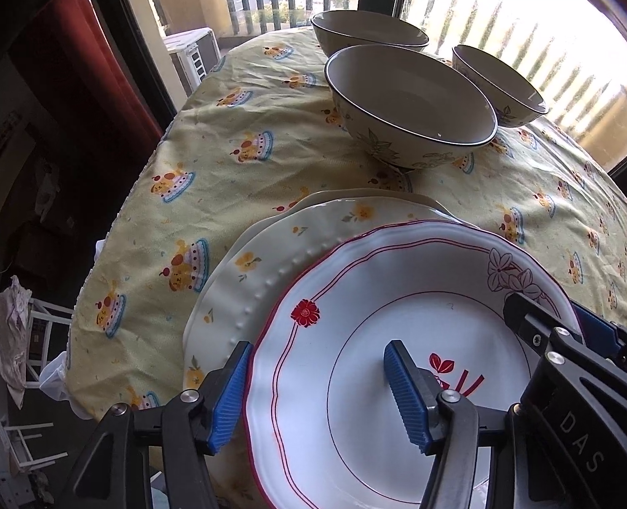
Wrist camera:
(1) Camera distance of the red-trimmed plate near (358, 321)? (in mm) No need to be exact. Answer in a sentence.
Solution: The camera's distance to the red-trimmed plate near (358, 321) comes out to 119 millimetres.
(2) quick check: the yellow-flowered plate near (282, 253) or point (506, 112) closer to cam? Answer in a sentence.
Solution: From the camera's viewpoint, the closer of the yellow-flowered plate near (282, 253) and point (506, 112) is the yellow-flowered plate near (282, 253).
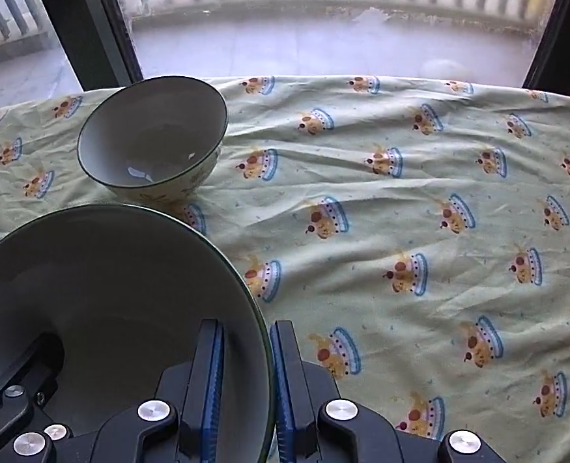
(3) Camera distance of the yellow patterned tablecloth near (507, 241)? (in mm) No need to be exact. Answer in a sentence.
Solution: The camera's distance to the yellow patterned tablecloth near (507, 241) comes out to 319 millimetres.
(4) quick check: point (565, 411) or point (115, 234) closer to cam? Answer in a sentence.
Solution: From the camera's viewpoint, the closer of point (565, 411) and point (115, 234) is point (115, 234).
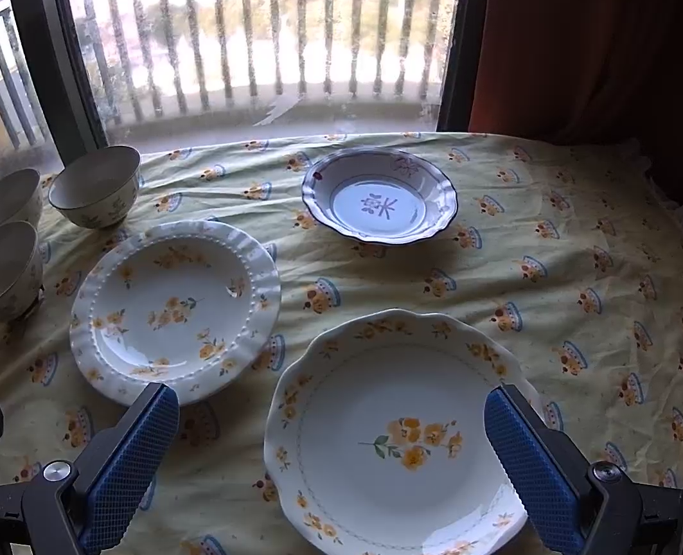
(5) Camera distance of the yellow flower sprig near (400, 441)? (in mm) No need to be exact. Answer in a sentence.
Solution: The camera's distance to the yellow flower sprig near (400, 441) comes out to 287 millimetres.
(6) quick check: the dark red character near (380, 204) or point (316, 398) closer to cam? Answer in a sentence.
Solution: From the camera's viewpoint, the closer of the dark red character near (380, 204) and point (316, 398) is point (316, 398).
